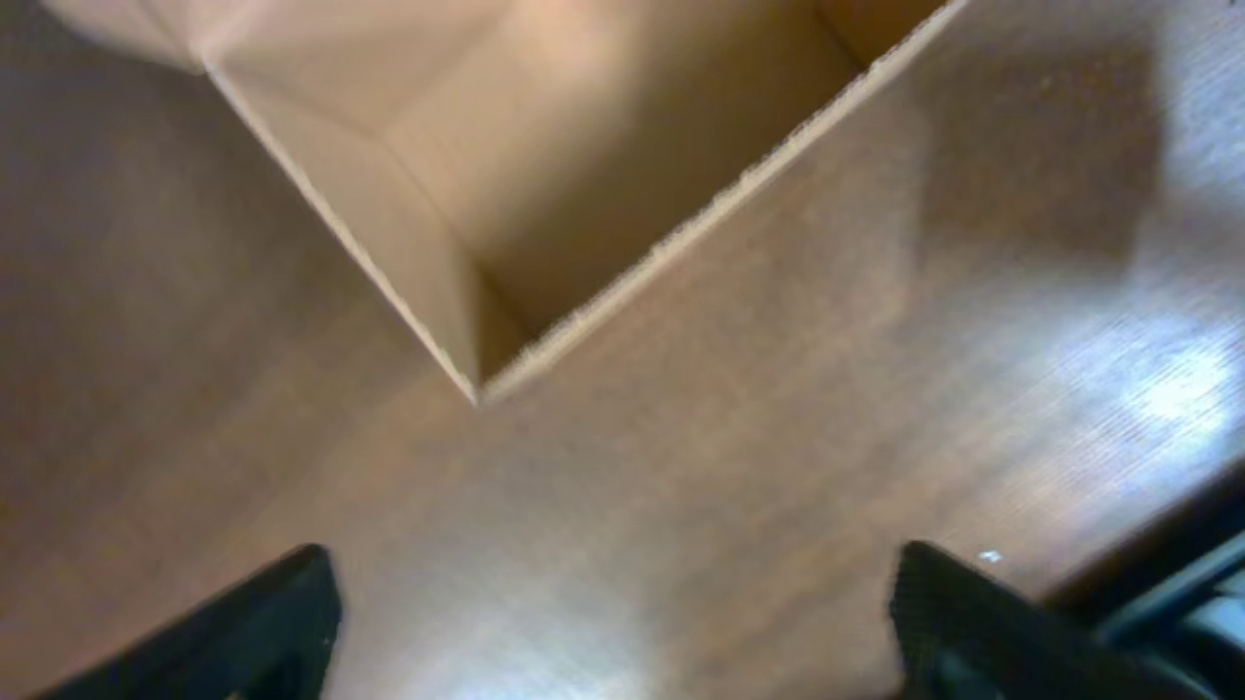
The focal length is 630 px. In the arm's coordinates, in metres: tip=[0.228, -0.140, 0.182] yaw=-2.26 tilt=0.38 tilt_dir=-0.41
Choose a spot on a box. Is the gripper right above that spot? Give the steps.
Box: pixel (520, 142)
Where the gripper would land: (669, 385)
Offset right in the image ≈ -0.067 m
Offset up in the image ≈ 0.108 m
Image right, in the arm's axes = (cos(yaw), sin(yaw)) = (cos(-2.26), sin(-2.26)) = (-0.636, -0.772)
Image up, in the arm's axes = (-sin(yaw), cos(yaw)) = (0.772, -0.636)
Move = offset right × image right + offset up × image up = -0.067 × (-0.636, -0.772) + 0.108 × (0.772, -0.636) = (0.126, -0.017) m
Goal = tip + move = (0.228, -0.140) + (0.126, -0.017) = (0.354, -0.157) m
Distance to move = √(0.126² + (-0.017)²) = 0.127 m
Lined up (within 0.02 m)? 0.127 ≥ 0.02, so no
